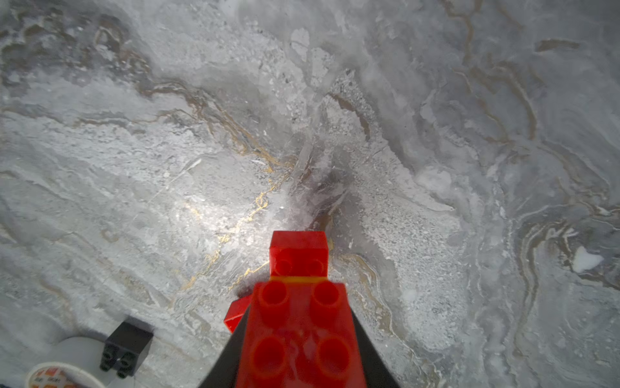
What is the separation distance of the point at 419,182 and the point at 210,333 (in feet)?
0.727

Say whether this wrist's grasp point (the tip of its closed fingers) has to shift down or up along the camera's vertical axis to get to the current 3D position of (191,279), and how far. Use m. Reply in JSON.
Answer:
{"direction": "down", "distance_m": 0.022}

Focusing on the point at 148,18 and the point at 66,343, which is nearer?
the point at 148,18

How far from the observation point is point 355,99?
0.463 ft

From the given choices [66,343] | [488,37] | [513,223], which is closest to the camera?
[488,37]

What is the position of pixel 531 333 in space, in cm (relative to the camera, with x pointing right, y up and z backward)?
(19.7, -11.4, -18.5)

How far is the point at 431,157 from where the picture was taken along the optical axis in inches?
5.87

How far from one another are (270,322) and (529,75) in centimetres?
19.4

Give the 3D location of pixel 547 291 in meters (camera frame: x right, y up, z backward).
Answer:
(0.197, -0.076, -0.173)

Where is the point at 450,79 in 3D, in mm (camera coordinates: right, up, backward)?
(94, 64, -135)

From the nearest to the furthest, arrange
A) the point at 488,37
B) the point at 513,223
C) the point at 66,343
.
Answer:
the point at 488,37, the point at 513,223, the point at 66,343

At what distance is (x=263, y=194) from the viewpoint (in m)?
0.163

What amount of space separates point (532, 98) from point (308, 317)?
0.598ft

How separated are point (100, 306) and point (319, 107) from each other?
26.0 centimetres

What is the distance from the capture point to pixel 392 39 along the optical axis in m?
0.131

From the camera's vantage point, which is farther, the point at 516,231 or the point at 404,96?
the point at 516,231

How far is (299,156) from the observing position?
0.154 m

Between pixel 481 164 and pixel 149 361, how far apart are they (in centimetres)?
33.9

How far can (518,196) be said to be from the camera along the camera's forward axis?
15.3cm

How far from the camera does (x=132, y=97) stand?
148 millimetres

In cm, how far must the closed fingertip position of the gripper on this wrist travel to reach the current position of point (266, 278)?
9.6

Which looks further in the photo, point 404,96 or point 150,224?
point 150,224

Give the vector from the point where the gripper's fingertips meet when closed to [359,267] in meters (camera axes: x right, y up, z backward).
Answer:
(0.047, -0.008, -0.081)

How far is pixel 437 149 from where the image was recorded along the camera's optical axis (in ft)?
0.484

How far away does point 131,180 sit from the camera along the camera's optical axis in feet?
0.544

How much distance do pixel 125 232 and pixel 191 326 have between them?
0.327 ft

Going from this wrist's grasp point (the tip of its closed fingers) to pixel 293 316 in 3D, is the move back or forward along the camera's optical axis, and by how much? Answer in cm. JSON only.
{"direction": "back", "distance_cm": 2.2}
